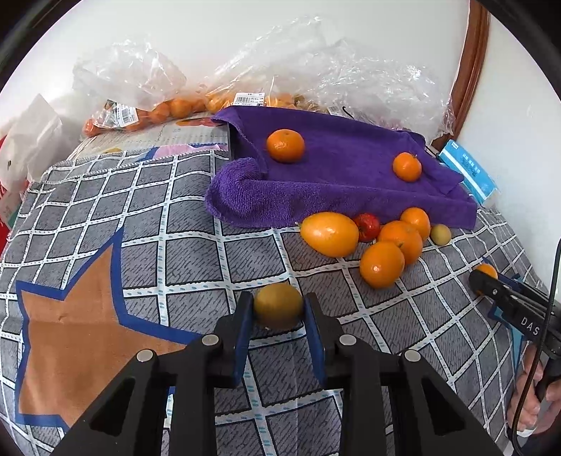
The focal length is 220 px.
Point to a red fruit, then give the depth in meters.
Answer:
(367,227), 0.161 meters

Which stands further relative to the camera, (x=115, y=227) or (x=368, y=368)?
(x=115, y=227)

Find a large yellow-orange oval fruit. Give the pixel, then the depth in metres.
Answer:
(329,233), 0.142 metres

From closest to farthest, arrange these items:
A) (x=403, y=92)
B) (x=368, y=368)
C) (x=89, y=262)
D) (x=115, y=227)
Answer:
(x=368, y=368)
(x=89, y=262)
(x=115, y=227)
(x=403, y=92)

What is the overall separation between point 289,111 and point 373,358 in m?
0.31

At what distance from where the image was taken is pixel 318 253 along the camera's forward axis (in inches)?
6.05

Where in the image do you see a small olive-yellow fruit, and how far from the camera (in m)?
(278, 311), 0.101 m

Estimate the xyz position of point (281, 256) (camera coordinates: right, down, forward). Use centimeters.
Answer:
(0.1, 1.9, 14.7)

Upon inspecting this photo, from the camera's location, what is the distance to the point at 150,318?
0.10 meters

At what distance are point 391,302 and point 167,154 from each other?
0.870 feet

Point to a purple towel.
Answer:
[334, 182]

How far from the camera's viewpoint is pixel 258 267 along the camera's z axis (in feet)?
0.46

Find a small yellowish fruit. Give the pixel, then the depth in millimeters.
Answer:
[441,235], 183 millimeters

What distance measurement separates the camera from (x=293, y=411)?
7.6cm

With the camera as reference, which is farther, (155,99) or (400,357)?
(155,99)

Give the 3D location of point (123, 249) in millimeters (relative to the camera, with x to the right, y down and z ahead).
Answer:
(-108, 13, 122)

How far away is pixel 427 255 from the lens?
17.6cm

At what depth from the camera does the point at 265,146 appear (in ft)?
0.83

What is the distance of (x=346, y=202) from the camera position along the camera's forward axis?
162 millimetres

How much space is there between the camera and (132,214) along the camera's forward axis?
0.15 meters

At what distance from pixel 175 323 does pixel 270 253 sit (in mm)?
77

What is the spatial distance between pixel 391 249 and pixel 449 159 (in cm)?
40.8
